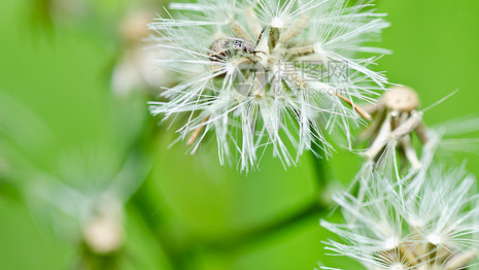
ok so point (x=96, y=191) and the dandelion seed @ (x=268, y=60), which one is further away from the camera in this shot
point (x=96, y=191)
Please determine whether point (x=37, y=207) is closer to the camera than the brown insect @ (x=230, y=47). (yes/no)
no
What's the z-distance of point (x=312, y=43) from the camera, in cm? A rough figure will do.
9 cm
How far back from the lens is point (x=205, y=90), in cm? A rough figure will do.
10 cm
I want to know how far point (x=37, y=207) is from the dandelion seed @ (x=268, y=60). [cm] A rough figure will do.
4 cm
